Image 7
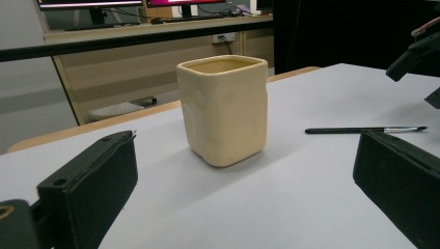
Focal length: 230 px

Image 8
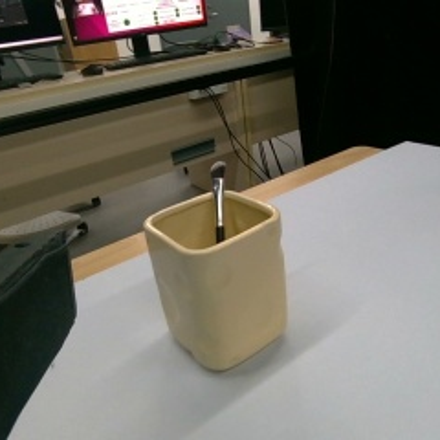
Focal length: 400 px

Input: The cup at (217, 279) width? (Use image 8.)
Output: 9.7 centimetres
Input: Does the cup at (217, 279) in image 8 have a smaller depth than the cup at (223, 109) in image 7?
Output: no
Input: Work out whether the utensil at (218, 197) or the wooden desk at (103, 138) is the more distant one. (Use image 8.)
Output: the wooden desk
